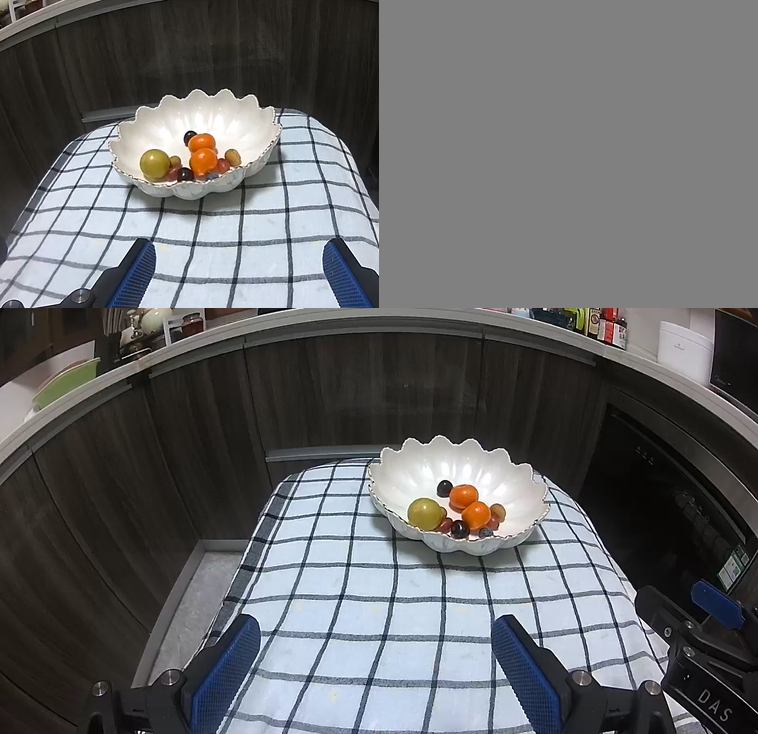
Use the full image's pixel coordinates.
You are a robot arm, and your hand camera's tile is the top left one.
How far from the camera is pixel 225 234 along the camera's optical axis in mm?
333

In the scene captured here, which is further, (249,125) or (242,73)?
(242,73)

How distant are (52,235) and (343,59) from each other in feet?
2.655

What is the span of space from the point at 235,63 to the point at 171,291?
61.5cm

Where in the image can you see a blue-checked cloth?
[236, 238]

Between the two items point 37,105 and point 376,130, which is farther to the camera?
point 37,105

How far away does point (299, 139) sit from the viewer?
0.469 m

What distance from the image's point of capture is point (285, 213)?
33.9 cm

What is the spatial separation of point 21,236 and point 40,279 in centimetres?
11.1

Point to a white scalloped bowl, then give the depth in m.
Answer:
[236, 125], 0.511 m

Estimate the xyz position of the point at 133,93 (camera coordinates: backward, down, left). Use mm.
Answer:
(-815, -187, 180)

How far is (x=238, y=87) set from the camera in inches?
29.78

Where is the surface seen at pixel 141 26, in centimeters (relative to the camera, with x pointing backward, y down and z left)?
(-68.6, -35.2, 14.6)

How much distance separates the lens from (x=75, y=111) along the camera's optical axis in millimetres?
878

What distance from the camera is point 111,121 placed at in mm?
876

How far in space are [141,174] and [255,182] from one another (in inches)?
7.30

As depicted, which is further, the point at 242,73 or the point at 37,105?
the point at 37,105

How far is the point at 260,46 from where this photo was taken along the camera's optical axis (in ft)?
2.214

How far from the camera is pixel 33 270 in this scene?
0.323 meters

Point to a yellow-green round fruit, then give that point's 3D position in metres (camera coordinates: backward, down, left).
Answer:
(154, 164), at (-0.413, 0.016, 0.054)
